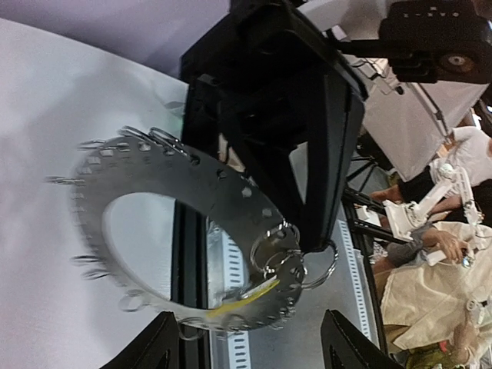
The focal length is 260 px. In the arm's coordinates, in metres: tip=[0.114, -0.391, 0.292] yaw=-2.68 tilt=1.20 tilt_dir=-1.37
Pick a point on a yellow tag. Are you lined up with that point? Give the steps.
Yellow tag: at (262, 290)
Going straight down, the gripper lands at: (124, 346)
Offset right in the picture ≈ 0.016 m
Offset up in the picture ≈ 0.020 m
Picture right, in the arm's axes = (cos(yaw), sin(yaw)) = (cos(-2.68), sin(-2.68)) = (-0.895, -0.445)
Picture up, in the arm's axes = (-sin(yaw), cos(yaw)) = (0.445, -0.895)
Move = offset right × picture right + offset up × picture up = 0.016 × (-0.895, -0.445) + 0.020 × (0.445, -0.895) = (-0.005, -0.025) m
Goal = tip + move = (0.114, -0.391) + (-0.005, -0.025) = (0.109, -0.416) m
Length of the move = √((-0.005)² + (-0.025)²) = 0.025 m
Lined up (within 0.02 m)? 0.025 ≥ 0.02, so no
